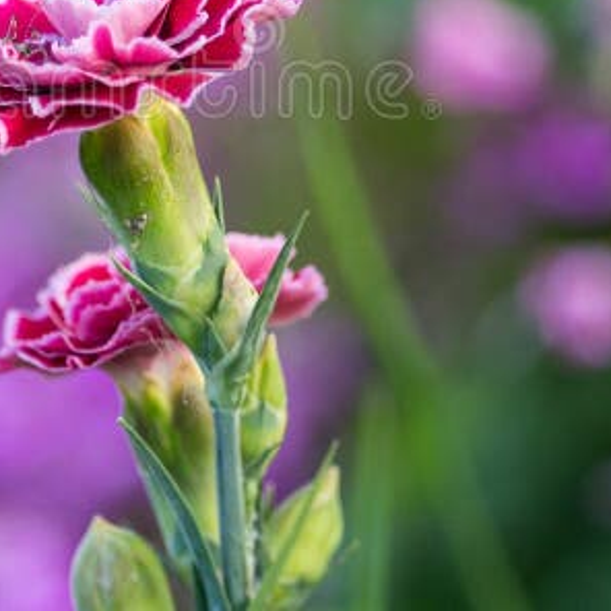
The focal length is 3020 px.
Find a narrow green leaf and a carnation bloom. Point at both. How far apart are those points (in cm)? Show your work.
Narrow green leaf: pixel (263, 306), depth ≈ 31.3 cm
Carnation bloom: pixel (98, 40), depth ≈ 30.0 cm
Difference in the image plane ≈ 3.2 cm
Depth difference = 31.3 − 30.0 = 1.3 cm
Total distance = √(difference in the image plane² + depth difference²) = √(3.2² + 1.3²) = 3.5 cm
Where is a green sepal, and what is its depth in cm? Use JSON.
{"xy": [176, 432], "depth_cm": 33.7}
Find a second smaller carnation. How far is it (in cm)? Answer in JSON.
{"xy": [122, 314], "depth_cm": 32.9}
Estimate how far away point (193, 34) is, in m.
0.306
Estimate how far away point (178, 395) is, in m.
0.337
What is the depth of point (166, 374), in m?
0.338
